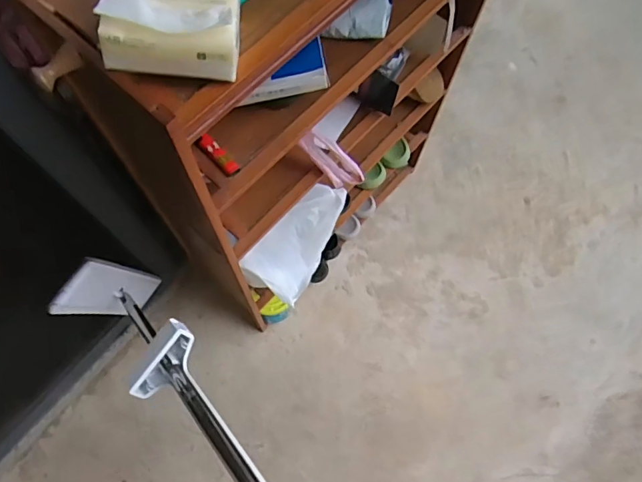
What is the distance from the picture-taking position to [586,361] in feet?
4.493

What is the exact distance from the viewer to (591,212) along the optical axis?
58.94 inches

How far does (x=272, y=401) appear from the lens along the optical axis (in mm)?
1252

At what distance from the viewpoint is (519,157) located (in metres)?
1.563

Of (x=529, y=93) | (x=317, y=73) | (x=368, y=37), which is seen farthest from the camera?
(x=529, y=93)

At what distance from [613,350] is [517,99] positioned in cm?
82.1

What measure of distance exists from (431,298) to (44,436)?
43.28 inches

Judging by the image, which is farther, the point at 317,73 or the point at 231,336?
the point at 231,336

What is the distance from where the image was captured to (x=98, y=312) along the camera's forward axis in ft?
3.027

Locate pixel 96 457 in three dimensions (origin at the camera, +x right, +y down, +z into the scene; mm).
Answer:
(-583, 561, 1212)

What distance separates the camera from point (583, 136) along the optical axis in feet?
5.219

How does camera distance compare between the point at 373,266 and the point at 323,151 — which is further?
the point at 373,266

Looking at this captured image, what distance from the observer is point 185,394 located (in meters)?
0.793

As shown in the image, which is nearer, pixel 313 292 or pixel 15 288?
pixel 15 288

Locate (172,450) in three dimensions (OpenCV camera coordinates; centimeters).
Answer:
(-38.2, 53.8, 121.0)

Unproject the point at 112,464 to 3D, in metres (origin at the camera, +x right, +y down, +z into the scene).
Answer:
(-0.538, 0.575, 1.206)

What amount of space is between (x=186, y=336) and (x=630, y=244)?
132.6 cm

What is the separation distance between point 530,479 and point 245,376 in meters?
0.756

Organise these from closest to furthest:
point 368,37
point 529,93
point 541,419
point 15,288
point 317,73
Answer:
1. point 317,73
2. point 368,37
3. point 15,288
4. point 541,419
5. point 529,93

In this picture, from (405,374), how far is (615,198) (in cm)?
86.1

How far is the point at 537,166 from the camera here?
1549mm

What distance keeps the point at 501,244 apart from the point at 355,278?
449mm

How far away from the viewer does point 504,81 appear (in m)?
1.599
